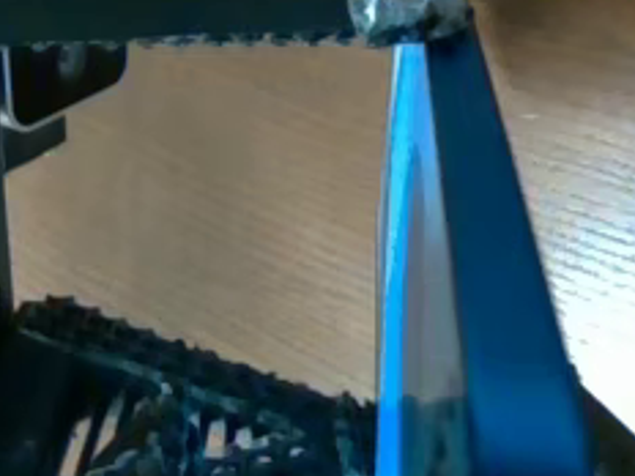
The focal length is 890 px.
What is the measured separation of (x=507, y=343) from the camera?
0.233 ft

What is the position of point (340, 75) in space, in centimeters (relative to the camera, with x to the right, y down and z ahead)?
(0.7, -5.2, 27.7)

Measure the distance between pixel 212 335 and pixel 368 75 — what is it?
11.4 centimetres

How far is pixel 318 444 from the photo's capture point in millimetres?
153

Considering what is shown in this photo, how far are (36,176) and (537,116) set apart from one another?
218 mm

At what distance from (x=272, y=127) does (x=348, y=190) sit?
3.6cm

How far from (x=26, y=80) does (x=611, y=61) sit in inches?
5.73

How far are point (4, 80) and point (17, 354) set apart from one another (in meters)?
0.05

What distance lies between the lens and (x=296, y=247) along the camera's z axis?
0.30m

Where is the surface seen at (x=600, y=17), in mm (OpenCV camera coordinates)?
(75, -58, 228)

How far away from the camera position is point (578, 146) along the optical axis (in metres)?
0.24

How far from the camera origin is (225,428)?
0.525 feet

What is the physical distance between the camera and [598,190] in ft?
0.78

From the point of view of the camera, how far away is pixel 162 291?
33.8 cm

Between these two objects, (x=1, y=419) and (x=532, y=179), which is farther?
(x=532, y=179)

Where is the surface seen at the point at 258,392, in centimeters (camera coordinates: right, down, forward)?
(-1.0, 2.7, 16.1)

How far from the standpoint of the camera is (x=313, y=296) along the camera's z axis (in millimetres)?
297

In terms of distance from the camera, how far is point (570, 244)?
24.3 cm
